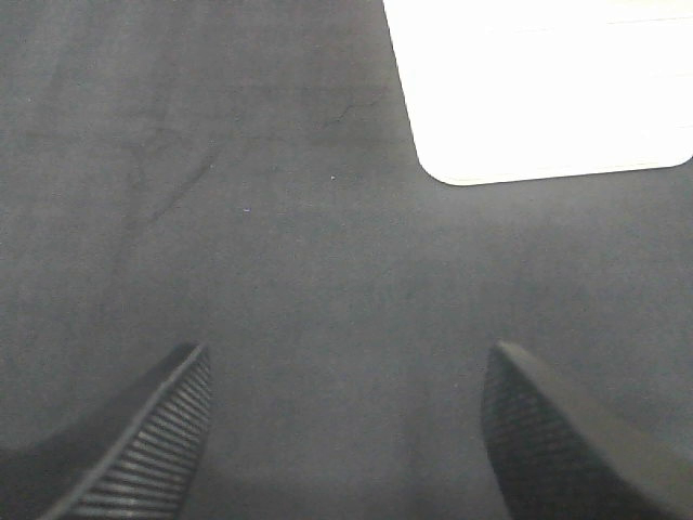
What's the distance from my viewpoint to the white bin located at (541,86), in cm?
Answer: 46.0
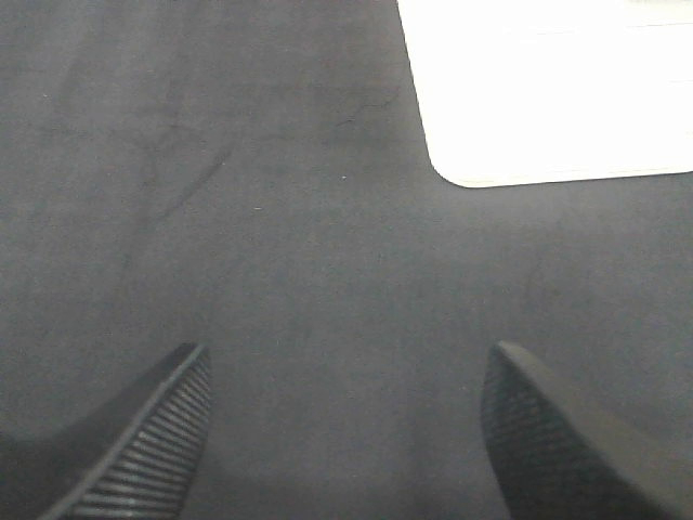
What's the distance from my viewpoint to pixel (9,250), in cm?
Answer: 38.2
